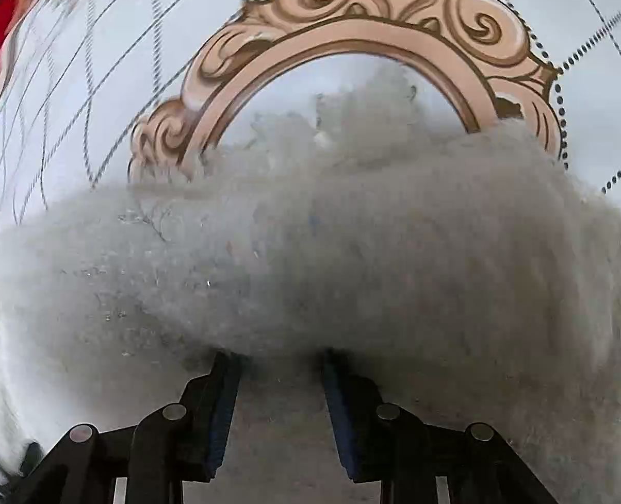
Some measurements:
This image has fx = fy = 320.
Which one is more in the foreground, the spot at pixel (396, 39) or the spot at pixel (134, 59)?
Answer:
the spot at pixel (396, 39)
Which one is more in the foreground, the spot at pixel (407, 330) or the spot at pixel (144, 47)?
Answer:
the spot at pixel (407, 330)
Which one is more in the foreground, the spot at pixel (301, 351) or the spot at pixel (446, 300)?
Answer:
the spot at pixel (446, 300)
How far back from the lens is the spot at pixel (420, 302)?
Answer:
0.085 meters
